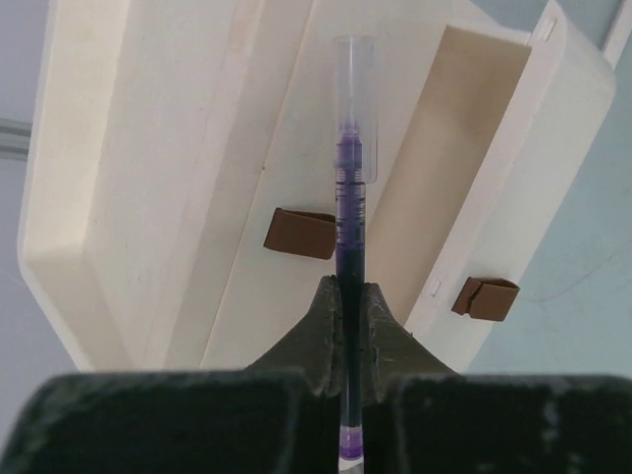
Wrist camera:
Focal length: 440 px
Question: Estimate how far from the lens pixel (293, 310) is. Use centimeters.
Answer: 23.8 centimeters

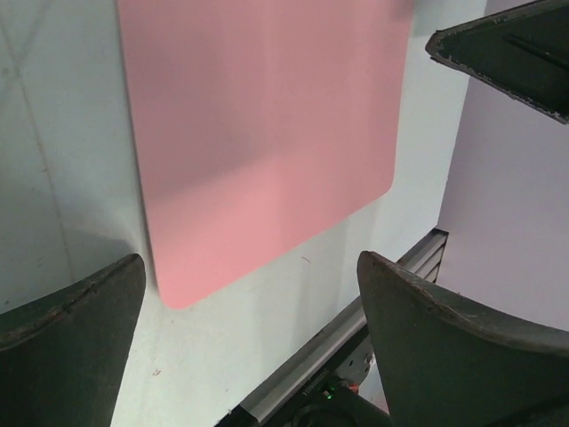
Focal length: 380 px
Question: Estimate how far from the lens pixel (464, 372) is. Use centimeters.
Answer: 7.9 centimeters

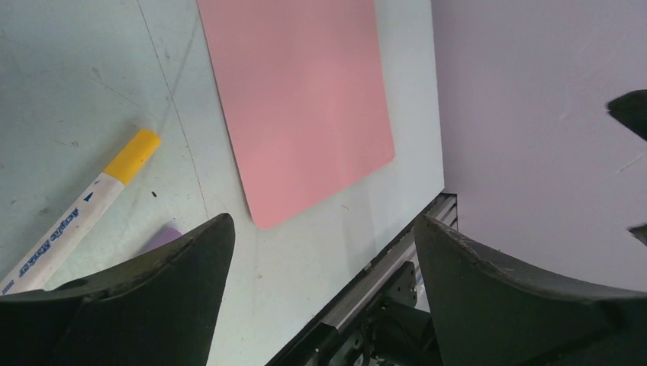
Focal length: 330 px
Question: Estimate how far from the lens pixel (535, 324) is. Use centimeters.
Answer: 6.3 centimeters

